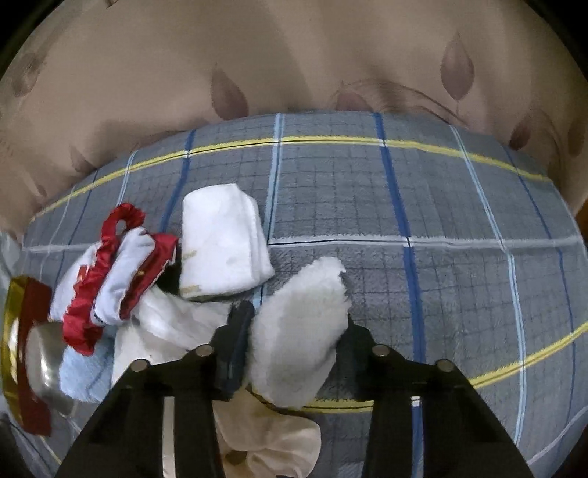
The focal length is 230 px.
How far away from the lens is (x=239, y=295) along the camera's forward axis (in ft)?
0.481

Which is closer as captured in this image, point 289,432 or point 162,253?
point 289,432

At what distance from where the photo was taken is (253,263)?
133 mm

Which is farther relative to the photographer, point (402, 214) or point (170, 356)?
point (402, 214)

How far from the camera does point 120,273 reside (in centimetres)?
9.6

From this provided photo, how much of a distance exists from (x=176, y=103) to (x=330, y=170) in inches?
7.86

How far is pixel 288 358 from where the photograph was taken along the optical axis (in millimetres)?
87

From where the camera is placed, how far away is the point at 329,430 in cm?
9.8

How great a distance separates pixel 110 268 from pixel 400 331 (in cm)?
18.3

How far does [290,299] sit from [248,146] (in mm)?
174

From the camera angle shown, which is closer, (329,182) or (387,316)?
(387,316)

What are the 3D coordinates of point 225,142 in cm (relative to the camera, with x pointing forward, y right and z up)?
(21.2, -7.1, 11.3)

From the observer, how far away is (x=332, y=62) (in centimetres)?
16.5

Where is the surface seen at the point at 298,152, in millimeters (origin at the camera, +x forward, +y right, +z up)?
(198, 5, 90)

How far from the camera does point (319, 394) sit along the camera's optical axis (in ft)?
0.360

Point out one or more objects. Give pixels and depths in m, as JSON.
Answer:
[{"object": "plaid-covered bed", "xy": [459, 206], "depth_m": 0.157}]

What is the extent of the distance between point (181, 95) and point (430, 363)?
0.336 metres

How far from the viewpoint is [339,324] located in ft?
0.302
